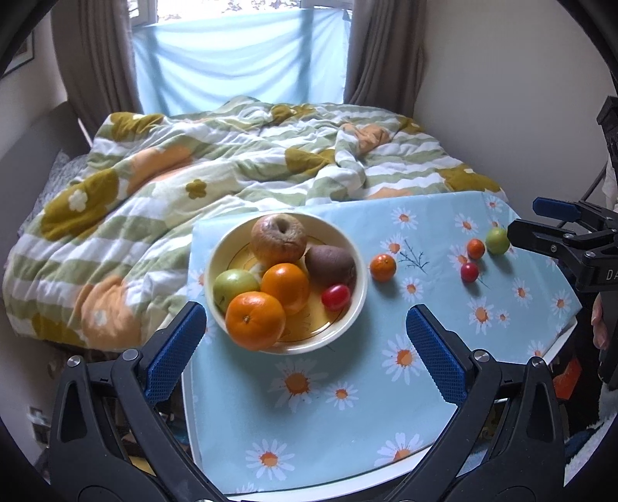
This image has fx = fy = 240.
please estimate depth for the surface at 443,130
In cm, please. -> ~108.0 cm
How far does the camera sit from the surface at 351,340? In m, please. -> ~0.265 m
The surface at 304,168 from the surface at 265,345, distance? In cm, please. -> ~63.5 cm
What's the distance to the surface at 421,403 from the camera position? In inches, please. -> ~8.2 in
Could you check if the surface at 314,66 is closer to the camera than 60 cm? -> no
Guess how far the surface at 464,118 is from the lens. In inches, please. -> ~35.6 in
